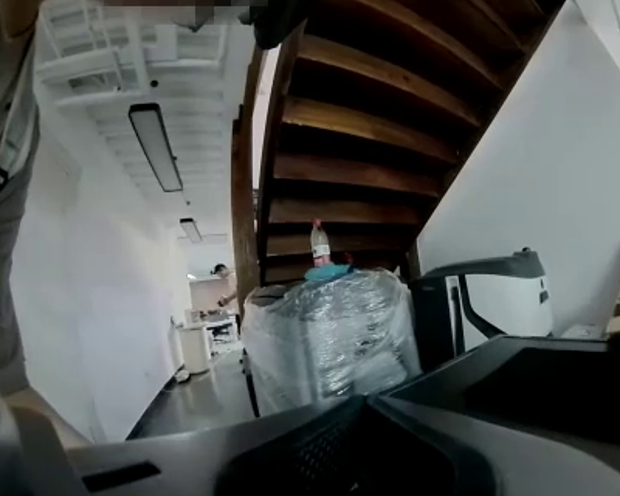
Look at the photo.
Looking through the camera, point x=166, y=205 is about 347cm away.
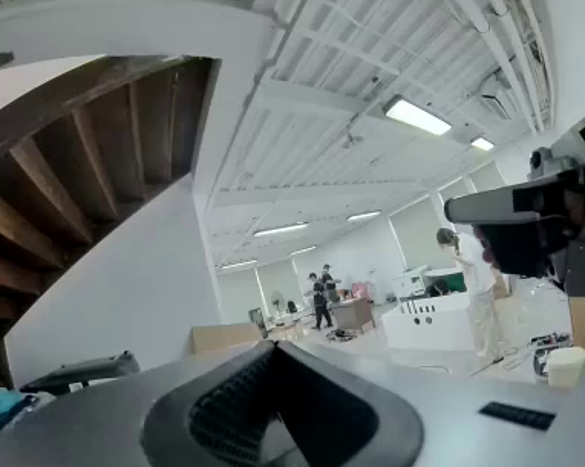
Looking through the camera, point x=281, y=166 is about 252cm away.
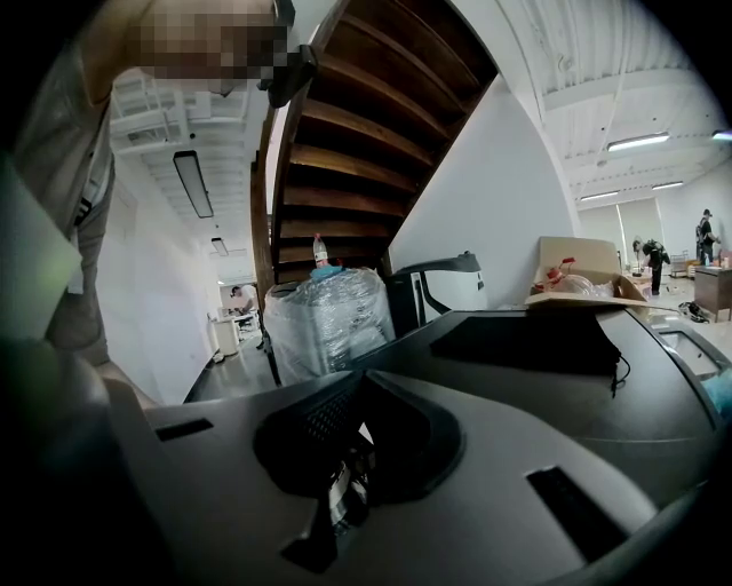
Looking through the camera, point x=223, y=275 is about 431cm away.
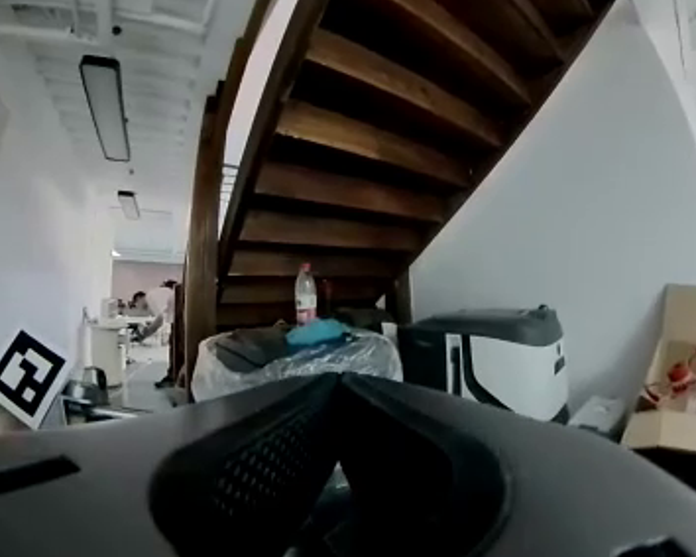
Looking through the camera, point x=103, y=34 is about 79cm away.
